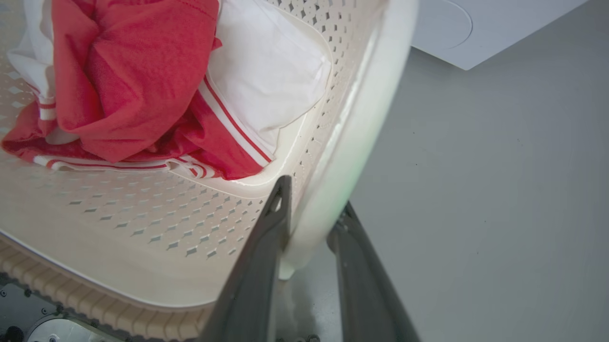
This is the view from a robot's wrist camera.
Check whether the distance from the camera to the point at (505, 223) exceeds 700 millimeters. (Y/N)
N
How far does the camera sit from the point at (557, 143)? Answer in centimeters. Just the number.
42.3
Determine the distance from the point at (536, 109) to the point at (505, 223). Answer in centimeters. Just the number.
22.3
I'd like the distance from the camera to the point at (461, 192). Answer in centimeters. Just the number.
41.8
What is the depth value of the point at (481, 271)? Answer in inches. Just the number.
16.1
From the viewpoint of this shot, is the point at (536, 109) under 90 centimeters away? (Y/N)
Y
